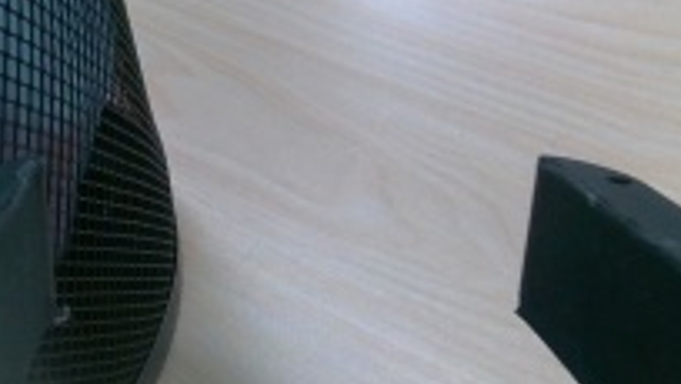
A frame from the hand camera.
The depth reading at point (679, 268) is 3.2 inches.
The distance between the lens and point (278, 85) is 10.8 inches.
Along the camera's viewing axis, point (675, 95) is 10.1 inches out.
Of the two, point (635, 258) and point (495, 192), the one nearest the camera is point (635, 258).
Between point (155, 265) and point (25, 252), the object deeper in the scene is point (155, 265).
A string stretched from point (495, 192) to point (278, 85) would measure 3.5 inches.
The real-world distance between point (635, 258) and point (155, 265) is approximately 5.4 inches.
